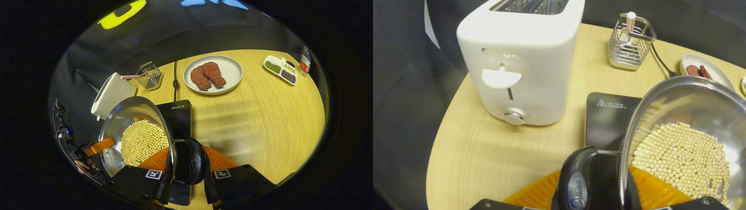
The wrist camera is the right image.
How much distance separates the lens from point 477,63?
14.5 cm

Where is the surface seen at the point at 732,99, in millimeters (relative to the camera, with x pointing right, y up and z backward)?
(251, 0, -161)

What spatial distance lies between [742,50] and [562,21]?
2.852 ft

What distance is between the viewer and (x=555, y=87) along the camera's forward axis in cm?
17.8

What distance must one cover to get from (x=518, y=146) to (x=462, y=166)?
9.8 cm

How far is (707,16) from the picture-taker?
0.346m

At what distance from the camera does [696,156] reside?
0.599 ft

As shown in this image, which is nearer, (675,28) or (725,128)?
(725,128)

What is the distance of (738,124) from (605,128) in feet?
0.751

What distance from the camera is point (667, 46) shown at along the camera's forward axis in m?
0.453

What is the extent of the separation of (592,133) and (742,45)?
2.710 ft

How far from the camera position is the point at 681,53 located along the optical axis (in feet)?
1.433

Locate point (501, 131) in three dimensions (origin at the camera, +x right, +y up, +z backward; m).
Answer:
(-0.091, -0.046, -0.255)

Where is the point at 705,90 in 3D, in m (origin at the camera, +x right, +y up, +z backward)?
(0.200, 0.017, -0.177)

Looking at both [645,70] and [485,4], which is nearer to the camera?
[485,4]

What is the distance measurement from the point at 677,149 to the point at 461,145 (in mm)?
315

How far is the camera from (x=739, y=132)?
16.4 cm

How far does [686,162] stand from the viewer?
0.588 ft

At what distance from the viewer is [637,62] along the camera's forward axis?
1.113ft

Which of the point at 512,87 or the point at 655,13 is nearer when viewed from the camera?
the point at 512,87

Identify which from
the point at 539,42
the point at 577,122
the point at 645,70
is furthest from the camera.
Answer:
the point at 645,70

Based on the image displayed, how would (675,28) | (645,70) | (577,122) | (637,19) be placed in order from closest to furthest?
(577,122)
(637,19)
(645,70)
(675,28)

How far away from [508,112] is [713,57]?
0.788 metres
